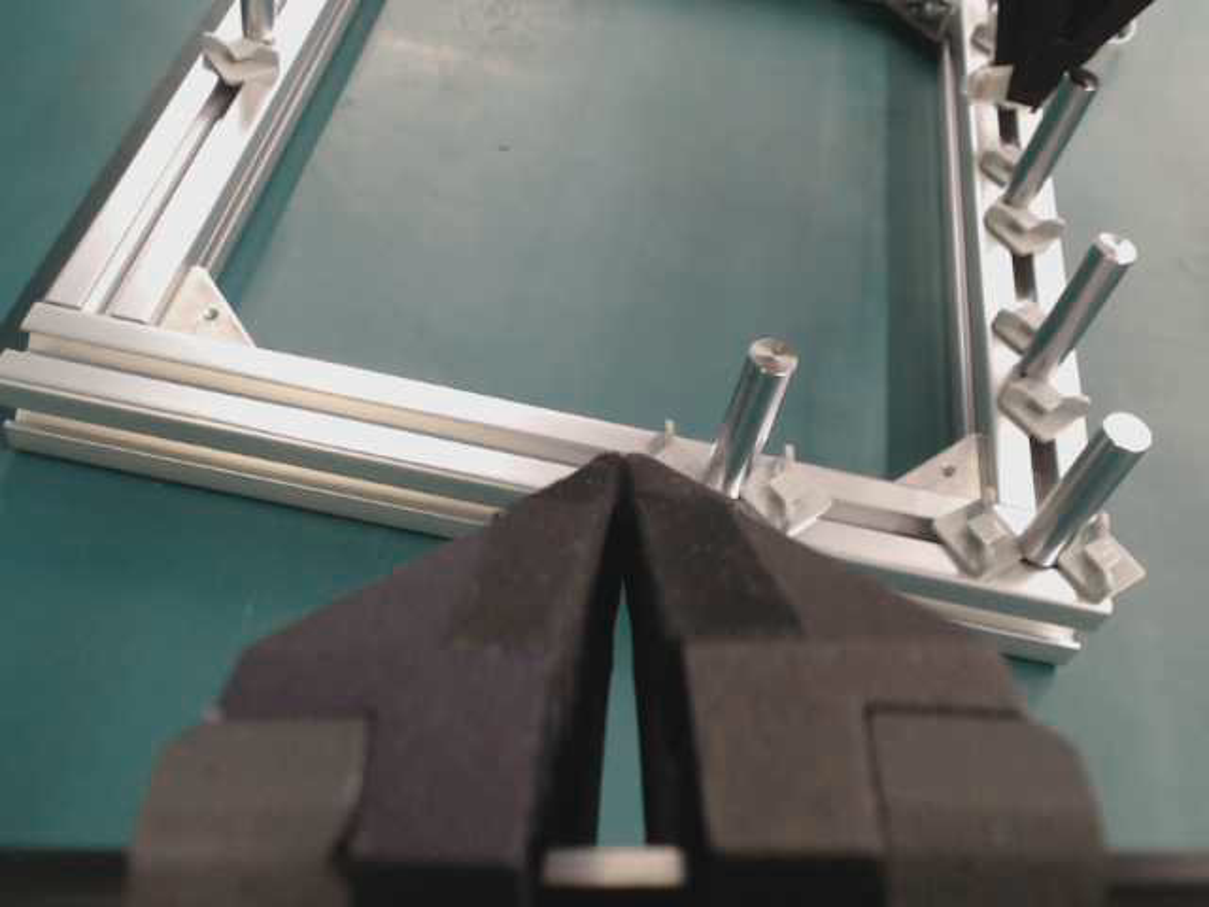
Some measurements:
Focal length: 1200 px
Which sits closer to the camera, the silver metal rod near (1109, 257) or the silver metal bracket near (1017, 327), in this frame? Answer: The silver metal rod
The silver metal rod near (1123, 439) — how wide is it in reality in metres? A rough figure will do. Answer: 0.01 m
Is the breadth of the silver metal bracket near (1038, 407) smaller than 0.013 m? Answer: No
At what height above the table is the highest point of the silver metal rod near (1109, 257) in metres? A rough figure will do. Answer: 0.08 m
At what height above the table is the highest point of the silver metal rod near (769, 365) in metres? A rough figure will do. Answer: 0.08 m
